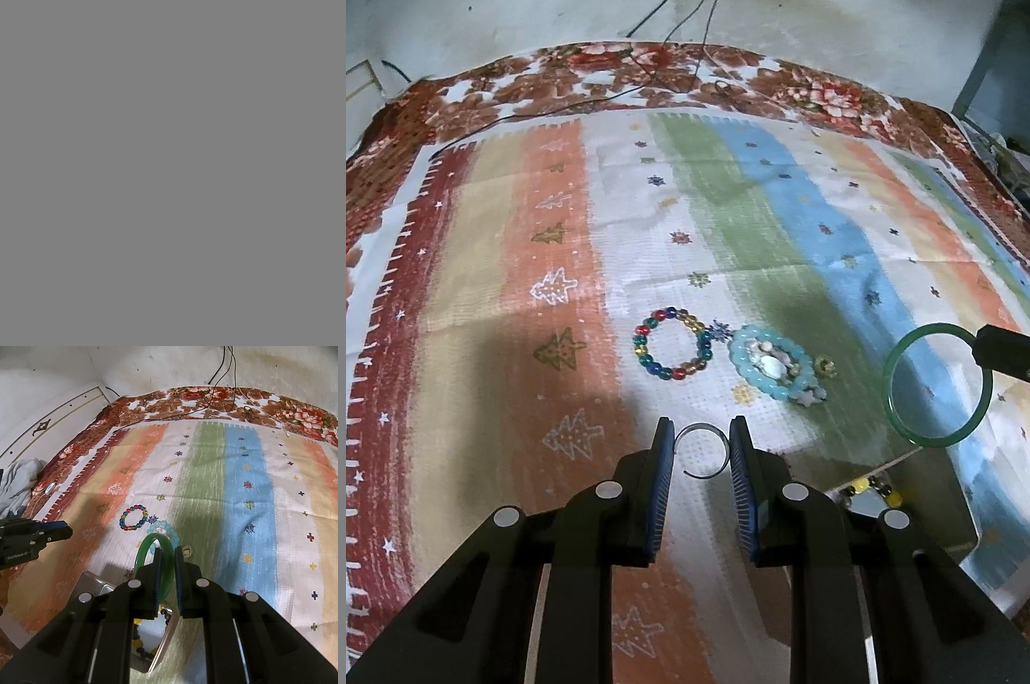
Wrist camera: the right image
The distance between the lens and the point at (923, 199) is 55 cm.
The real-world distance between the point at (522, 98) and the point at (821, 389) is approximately 77 cm.
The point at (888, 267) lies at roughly 38 cm from the camera.
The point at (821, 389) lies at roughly 27 cm from the camera.
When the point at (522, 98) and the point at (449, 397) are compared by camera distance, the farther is the point at (522, 98).
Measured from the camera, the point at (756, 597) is 17 cm away.
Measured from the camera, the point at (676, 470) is 21 cm away.
